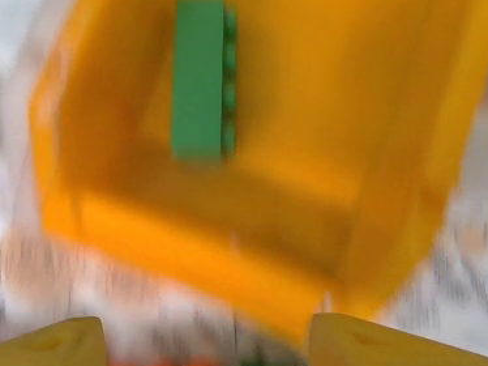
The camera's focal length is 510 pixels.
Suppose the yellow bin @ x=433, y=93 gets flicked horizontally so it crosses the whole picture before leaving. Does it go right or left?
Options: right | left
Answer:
left
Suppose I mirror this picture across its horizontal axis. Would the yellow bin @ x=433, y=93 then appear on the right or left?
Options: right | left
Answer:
right
